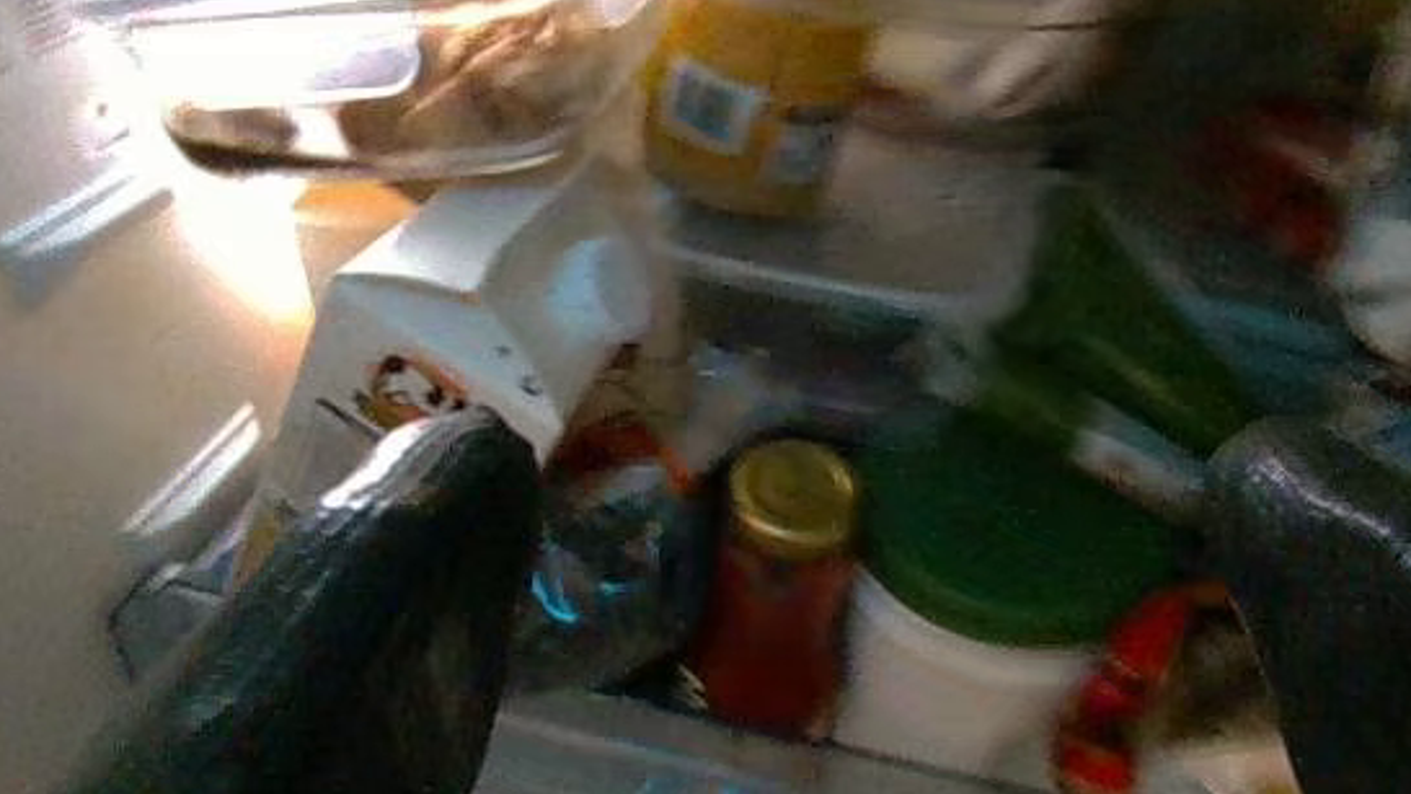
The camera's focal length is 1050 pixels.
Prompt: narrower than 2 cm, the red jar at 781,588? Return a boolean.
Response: False

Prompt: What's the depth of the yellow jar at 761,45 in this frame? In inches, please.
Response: It's roughly 11.7 in from the lens.

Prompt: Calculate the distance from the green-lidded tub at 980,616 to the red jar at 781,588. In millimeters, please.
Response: Just about 57 mm.

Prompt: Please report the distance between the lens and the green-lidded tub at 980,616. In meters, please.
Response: About 0.296 m from the camera.

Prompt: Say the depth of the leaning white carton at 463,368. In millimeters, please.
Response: That's 262 mm.

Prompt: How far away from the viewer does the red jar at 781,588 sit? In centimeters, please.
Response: The red jar at 781,588 sits about 30.2 cm away.

